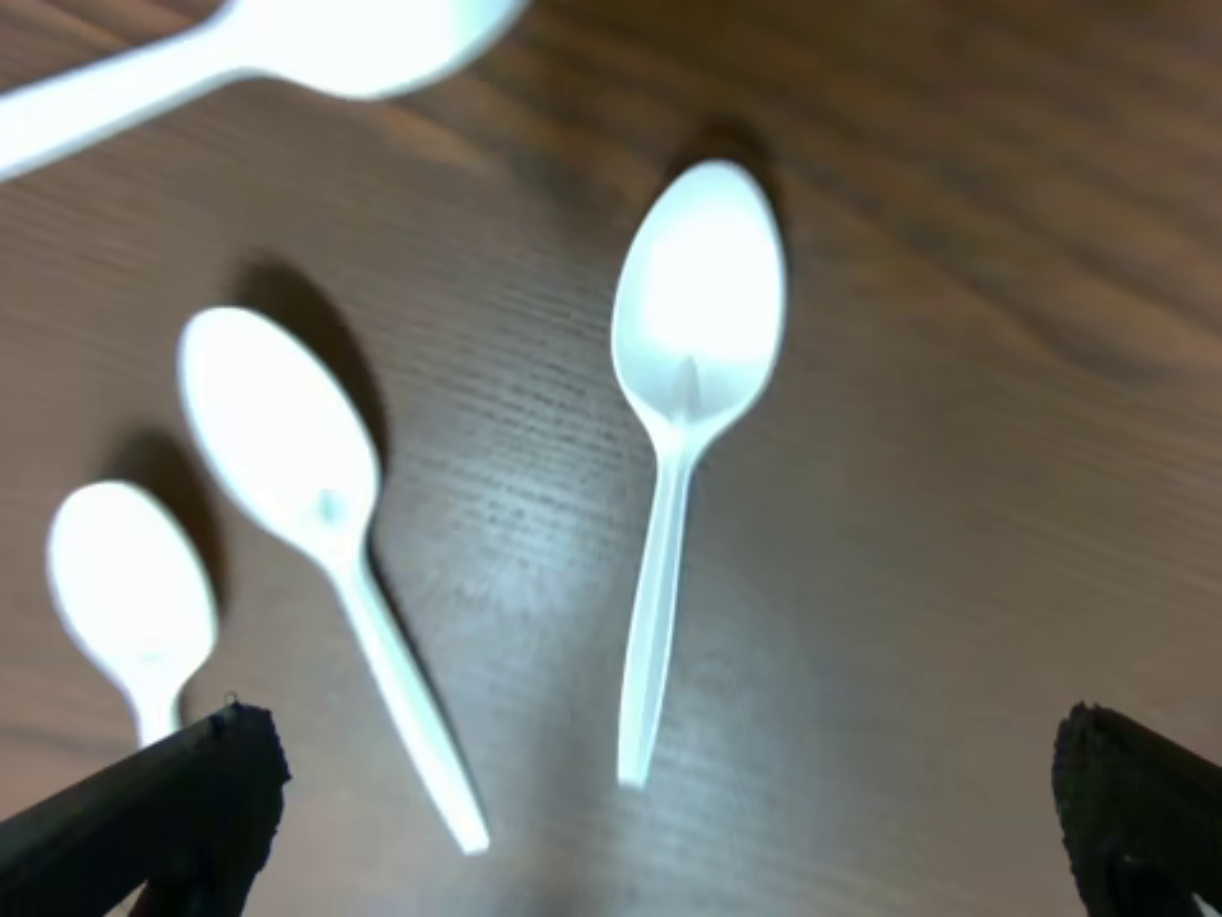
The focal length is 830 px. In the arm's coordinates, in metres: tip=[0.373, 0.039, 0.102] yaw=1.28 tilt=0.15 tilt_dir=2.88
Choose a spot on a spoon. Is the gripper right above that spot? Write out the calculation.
Spoon: at (133, 599)
Going straight down, the gripper lands at: (657, 458)
Error right in the picture: about -0.134 m
Error up in the picture: about -0.038 m
Picture right, in the arm's axes = (cos(yaw), sin(yaw)) = (cos(1.28), sin(1.28)) = (0.287, 0.958)
Picture up, in the arm's axes = (-sin(yaw), cos(yaw)) = (-0.958, 0.287)
Move = error right * picture right + error up * picture up = -0.134 * (0.287, 0.958) + (-0.038) * (-0.958, 0.287) = (-0.002, -0.139) m
Target = tip + move = (0.373, 0.039) + (-0.002, -0.139) = (0.371, -0.100) m
Length of the move = sqrt((-0.002)^2 + (-0.139)^2) = 0.139 m
Lined up (within 0.02 m)? 0.139 >= 0.02, so no
